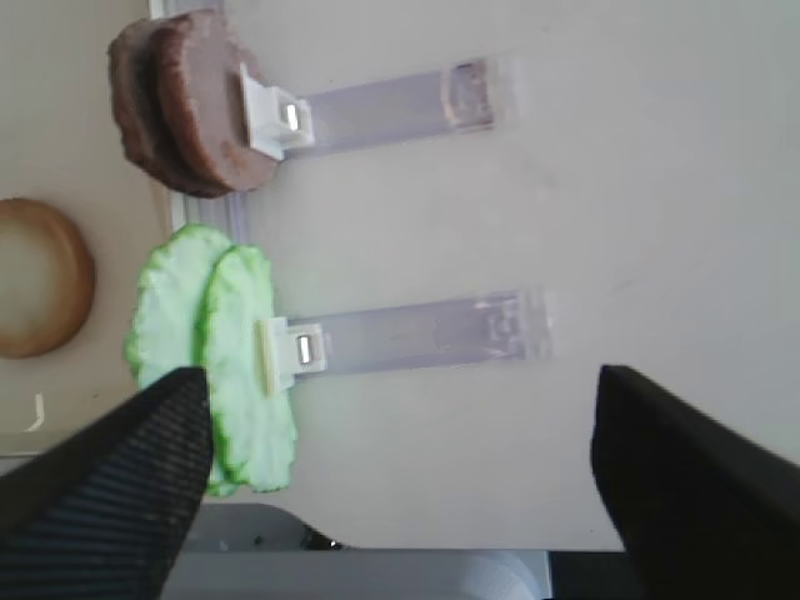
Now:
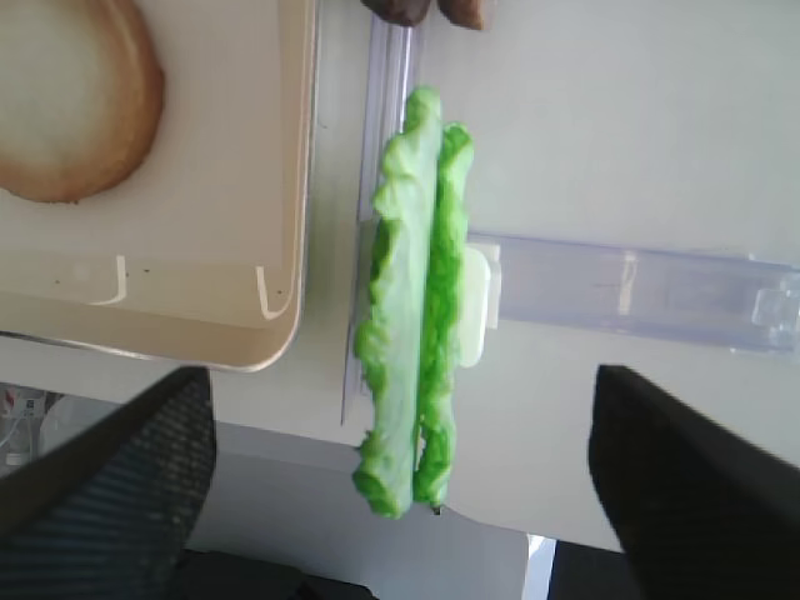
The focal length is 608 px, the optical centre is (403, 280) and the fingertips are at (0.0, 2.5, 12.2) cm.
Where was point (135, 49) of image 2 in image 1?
[70, 247]
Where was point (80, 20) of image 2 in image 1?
[37, 236]
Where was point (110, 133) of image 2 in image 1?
[59, 302]
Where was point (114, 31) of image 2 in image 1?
[56, 239]
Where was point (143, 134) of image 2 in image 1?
[82, 300]
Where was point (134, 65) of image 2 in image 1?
[70, 257]
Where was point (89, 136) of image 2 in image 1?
[46, 307]
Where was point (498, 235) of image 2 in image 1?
[321, 316]
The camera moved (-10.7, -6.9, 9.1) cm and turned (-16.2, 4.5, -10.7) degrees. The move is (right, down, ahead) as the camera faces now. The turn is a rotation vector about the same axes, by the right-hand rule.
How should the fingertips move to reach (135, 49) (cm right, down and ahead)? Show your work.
Match in image 1: (70, 247)
Lens distortion: small
Without the rotation = (70, 247) rotated by (16.2, -4.5, 10.7) degrees = (7, -15)
Shift in x = 7 - 135 = -128 px
Pixels from centre = 7 - 403 = -396 px
Depth = (focal length * move right - pixels from centre * move ahead) / shift = (608 * (-10.7) - (-396) * 9.1) / (-128) = (-6505.6 - (-3603.6)) / (-128) = -2902 / (-128) = 22.7 cm
Right of the camera ≈ -9.9 cm
Down from the camera ≈ -8.5 cm
From the fingertips = (right, down, depth) - fingertips = (-9.9, -8.5, 22.7) - (0.0, 2.5, 12.2) = (-9.9, -11.0, 10.5) cm
Between the fingers? no
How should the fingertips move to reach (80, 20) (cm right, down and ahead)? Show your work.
Match in image 1: (37, 236)
Lens distortion: small
Without the rotation = (37, 236) rotated by (16.2, -4.5, 10.7) degrees = (-32, -37)
Shift in x = -32 - 80 = -112 px
Pixels from centre = -32 - 403 = -435 px
Depth = (focal length * move right - pixels from centre * move ahead) / shift = (608 * (-10.7) - (-435) * 9.1) / (-112) = (-6505.6 - (-3958.5)) / (-112) = -2547.1 / (-112) = 22.7 cm
Right of the camera ≈ -11.9 cm
Down from the camera ≈ -9.6 cm
From the fingertips = (right, down, depth) - fingertips = (-11.9, -9.6, 22.7) - (0.0, 2.5, 12.2) = (-11.9, -12.1, 10.5) cm
Between the fingers? no
